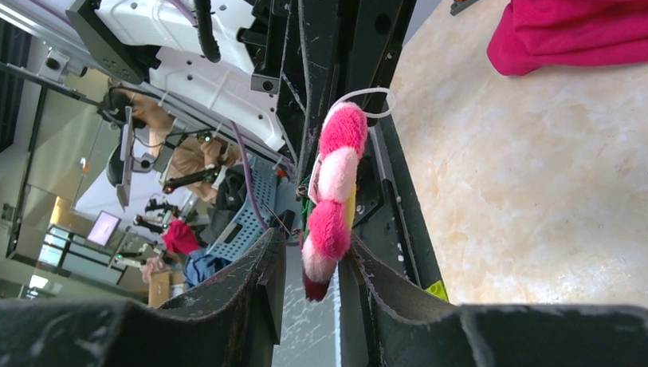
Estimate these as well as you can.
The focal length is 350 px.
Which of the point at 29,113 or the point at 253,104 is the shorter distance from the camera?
the point at 253,104
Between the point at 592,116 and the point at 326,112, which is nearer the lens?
the point at 326,112
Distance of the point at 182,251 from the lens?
approximately 108.7 inches
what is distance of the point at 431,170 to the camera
approximately 16.8 inches
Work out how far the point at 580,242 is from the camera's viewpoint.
approximately 9.6 inches
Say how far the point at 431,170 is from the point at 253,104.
approximately 9.4 inches
